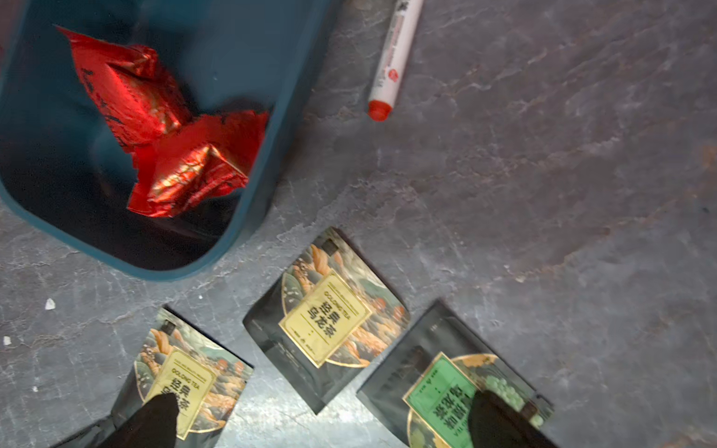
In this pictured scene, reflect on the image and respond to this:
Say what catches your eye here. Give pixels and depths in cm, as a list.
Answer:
- storage box [215, 32]: 21.8 cm

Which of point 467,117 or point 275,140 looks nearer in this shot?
point 275,140

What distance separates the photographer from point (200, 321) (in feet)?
0.699

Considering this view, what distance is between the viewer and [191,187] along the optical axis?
0.173 metres

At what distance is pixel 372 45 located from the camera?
21.8 centimetres

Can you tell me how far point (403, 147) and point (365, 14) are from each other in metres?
0.089

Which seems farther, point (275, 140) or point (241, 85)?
point (241, 85)

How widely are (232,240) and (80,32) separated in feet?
0.564

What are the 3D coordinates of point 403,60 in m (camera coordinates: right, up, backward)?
(0.026, 0.095, -0.205)

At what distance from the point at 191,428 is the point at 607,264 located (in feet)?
0.950

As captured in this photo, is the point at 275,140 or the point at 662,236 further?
the point at 662,236

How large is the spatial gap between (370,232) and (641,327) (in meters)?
0.167

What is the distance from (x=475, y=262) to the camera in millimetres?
212

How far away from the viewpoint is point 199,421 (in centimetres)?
20.7

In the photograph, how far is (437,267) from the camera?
0.212 m

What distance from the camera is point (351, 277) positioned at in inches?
8.22

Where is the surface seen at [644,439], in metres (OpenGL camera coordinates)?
(0.166, -0.119, -0.206)

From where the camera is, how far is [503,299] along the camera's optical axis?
0.211 metres
